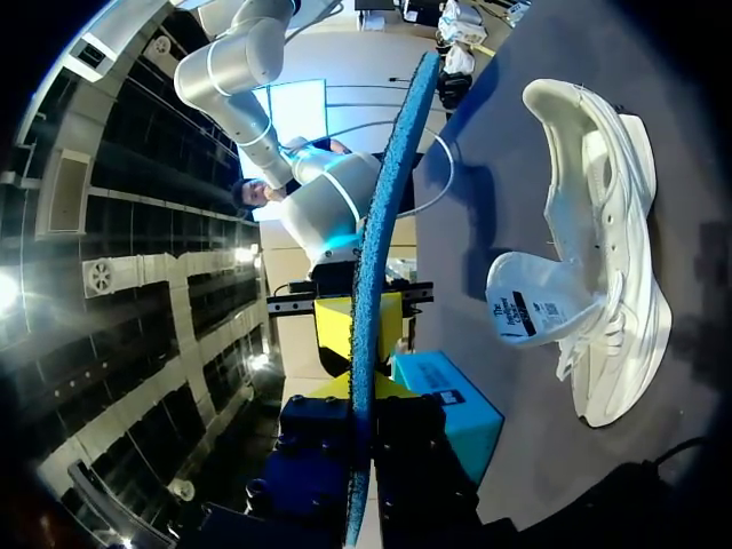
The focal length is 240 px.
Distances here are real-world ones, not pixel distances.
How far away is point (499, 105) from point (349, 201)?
0.32 metres

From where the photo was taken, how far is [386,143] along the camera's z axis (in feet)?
6.35

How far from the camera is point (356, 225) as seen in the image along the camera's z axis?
0.36 meters

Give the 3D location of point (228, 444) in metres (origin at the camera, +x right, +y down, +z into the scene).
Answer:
(-3.201, 3.876, 4.056)

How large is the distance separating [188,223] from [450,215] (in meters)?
4.96

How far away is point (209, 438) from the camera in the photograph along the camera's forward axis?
353.1 centimetres

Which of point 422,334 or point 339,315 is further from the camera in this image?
point 422,334

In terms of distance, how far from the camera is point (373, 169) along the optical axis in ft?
1.11

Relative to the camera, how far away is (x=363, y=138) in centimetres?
191.5

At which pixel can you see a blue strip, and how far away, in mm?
[382, 195], 66 mm

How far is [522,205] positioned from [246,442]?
6.87 metres

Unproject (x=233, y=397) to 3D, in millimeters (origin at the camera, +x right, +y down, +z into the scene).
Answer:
(-3185, 2877, 4810)

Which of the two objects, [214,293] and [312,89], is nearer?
[312,89]

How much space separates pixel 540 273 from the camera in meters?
0.13

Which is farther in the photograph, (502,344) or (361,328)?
(502,344)

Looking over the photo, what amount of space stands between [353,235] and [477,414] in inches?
14.58

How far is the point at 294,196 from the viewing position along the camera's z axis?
32.9cm

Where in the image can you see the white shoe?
(606, 263)

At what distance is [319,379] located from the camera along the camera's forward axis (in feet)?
8.80
